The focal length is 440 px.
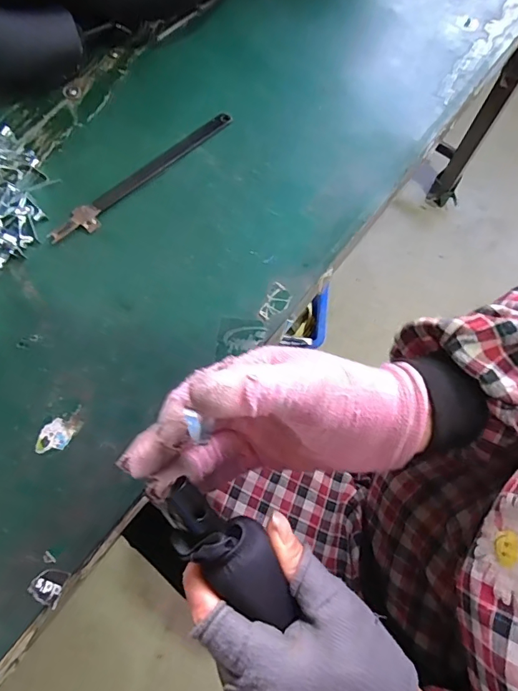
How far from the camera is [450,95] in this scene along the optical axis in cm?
37.6

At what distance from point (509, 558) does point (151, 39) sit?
1.559 feet

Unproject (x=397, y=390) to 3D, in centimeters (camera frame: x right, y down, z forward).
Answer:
(7.4, 2.4, 23.8)

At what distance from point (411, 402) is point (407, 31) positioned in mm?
352

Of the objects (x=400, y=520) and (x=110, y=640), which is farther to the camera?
(x=110, y=640)

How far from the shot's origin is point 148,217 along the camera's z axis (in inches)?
13.86

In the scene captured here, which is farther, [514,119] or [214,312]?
[514,119]

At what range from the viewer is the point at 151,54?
393mm

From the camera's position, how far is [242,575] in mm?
218

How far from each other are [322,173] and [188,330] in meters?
0.167

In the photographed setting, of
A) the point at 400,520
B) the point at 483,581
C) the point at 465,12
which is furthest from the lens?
the point at 465,12

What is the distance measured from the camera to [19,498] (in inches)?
11.68

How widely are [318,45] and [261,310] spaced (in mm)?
256

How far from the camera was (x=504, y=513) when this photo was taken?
23.4 cm

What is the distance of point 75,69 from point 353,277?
792 millimetres

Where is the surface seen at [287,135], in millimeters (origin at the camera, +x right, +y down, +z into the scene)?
(24, -175, 370)

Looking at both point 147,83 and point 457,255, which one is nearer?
point 147,83

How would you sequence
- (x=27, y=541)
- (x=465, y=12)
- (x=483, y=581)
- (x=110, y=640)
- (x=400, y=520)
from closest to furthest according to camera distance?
1. (x=483, y=581)
2. (x=27, y=541)
3. (x=400, y=520)
4. (x=465, y=12)
5. (x=110, y=640)

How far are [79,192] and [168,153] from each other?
3.09 inches

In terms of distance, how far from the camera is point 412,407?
23.9cm

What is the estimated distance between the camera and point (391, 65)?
38.7cm

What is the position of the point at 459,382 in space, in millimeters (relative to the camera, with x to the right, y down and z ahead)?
(115, 21, 255)

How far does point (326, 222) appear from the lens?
1.138 ft
